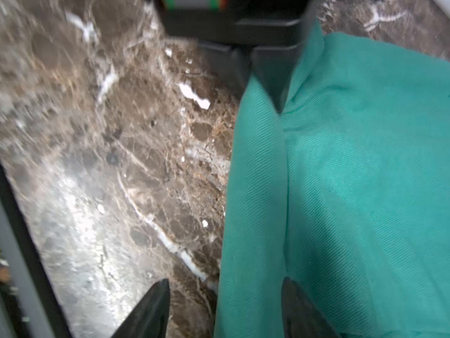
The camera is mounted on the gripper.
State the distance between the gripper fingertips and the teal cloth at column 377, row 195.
14.0 cm
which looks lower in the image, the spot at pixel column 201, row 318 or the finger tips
the spot at pixel column 201, row 318
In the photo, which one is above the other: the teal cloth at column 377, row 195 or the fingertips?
the teal cloth at column 377, row 195
